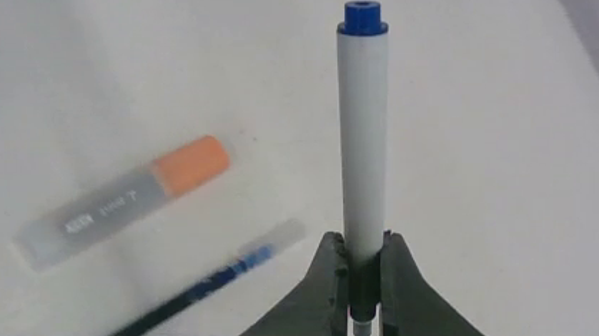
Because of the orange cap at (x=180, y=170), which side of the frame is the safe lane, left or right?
Right.
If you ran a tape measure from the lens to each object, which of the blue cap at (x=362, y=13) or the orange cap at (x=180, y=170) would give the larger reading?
The orange cap.
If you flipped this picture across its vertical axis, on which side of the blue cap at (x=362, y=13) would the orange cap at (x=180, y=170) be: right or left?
Right.
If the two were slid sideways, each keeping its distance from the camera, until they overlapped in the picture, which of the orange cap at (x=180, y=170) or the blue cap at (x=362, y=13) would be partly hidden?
The orange cap.
